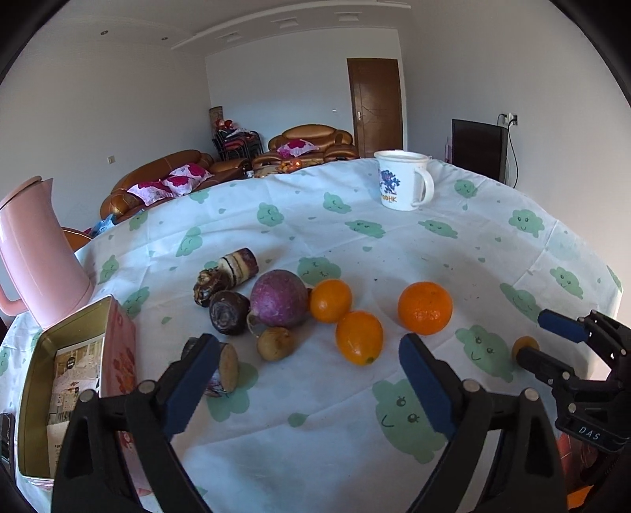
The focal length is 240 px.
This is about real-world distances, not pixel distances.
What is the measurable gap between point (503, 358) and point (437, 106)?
3.461 metres

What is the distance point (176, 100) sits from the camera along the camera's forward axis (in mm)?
2650

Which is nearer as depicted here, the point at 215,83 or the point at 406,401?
the point at 406,401

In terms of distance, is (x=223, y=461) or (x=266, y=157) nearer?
(x=223, y=461)

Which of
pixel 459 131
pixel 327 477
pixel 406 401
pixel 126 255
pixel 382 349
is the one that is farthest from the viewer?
pixel 459 131

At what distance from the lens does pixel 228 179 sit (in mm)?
2742

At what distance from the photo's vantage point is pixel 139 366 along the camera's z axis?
175 mm

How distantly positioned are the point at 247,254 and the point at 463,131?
77.49 inches

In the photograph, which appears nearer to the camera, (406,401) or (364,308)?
(406,401)

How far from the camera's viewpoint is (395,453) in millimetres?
108

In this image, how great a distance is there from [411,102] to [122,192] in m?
4.282

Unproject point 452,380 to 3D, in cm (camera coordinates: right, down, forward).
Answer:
(5.2, 4.0, 6.9)

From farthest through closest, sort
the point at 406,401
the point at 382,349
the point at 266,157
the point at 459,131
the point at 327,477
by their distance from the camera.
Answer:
the point at 266,157
the point at 459,131
the point at 382,349
the point at 406,401
the point at 327,477

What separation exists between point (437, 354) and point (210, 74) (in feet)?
17.026

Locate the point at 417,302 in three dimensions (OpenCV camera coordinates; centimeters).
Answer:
(8.3, 2.5, 17.2)

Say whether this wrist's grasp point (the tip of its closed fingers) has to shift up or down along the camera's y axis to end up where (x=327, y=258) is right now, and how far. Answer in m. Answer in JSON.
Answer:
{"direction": "up", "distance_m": 0.048}

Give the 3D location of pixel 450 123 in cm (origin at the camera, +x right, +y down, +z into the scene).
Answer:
(172.2, -177.5, 215.4)

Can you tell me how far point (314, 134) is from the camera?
11.101 ft

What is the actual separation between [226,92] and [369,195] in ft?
15.084

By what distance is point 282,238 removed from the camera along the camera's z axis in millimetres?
337

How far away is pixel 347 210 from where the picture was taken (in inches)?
16.12

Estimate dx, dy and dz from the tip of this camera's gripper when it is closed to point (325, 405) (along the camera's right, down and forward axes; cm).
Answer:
(1.1, 5.7, 1.3)

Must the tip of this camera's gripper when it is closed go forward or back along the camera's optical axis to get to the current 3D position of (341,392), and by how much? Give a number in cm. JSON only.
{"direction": "forward", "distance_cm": 2.0}

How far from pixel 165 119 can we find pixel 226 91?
1506mm

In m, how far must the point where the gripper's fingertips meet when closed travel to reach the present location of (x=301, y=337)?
0.069

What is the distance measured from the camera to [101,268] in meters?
0.326

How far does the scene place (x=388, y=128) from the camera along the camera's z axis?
3574 mm
